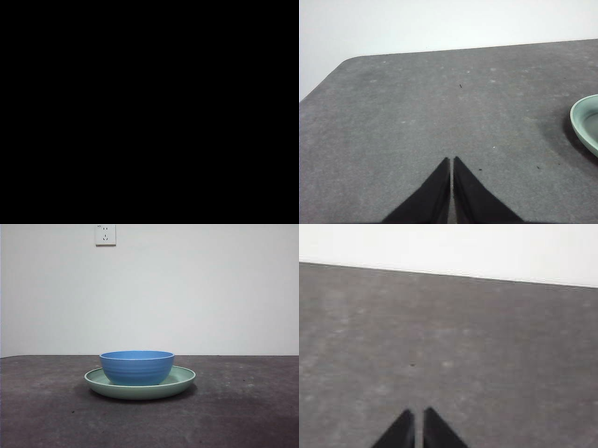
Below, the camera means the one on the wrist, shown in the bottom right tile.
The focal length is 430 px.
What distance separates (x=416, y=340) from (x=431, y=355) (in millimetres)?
40

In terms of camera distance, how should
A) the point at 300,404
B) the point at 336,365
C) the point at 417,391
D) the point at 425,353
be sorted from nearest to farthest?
the point at 300,404 < the point at 417,391 < the point at 336,365 < the point at 425,353

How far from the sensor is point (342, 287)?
67.6 centimetres

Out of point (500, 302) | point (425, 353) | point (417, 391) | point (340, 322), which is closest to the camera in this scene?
point (417, 391)

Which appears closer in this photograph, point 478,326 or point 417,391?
point 417,391

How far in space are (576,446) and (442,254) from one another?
426mm

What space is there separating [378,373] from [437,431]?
380 millimetres

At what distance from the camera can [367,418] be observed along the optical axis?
41.1 centimetres

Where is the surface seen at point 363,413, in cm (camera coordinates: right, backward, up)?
(-8.4, -41.7, -7.6)

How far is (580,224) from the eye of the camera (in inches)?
27.14

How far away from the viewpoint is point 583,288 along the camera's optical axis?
73.3 cm

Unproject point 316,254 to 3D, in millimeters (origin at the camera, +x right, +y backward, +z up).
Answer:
(-238, -751, 147)

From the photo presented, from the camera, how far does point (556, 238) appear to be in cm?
70.3

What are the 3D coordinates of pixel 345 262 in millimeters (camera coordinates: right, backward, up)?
(-185, -753, 133)

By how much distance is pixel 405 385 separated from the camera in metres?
0.464

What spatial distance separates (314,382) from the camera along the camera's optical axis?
0.456m

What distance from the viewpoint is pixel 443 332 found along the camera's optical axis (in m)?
0.572

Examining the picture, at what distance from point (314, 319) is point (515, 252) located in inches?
13.75

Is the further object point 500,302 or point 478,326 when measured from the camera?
point 500,302

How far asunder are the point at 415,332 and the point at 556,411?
21.1cm

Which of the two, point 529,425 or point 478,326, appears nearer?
point 529,425

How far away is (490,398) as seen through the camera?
0.456 m

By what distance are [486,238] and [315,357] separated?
1.187ft
